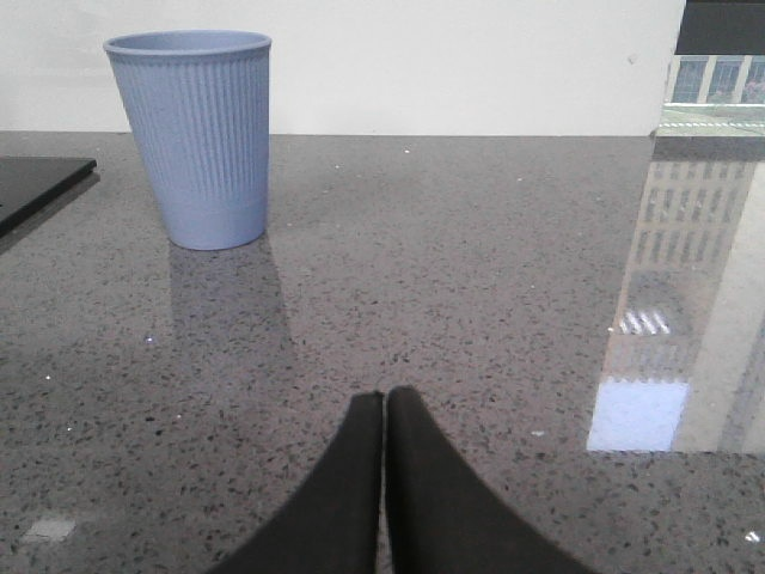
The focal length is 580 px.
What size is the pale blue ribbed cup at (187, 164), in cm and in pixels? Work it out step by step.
Actual span ≈ 12.4 cm
Edges: (187, 31), (187, 246)
Apparent span = 246 - 31 = 215 px
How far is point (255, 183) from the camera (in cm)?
32.6
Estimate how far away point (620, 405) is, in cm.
22.1
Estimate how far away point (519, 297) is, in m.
0.291
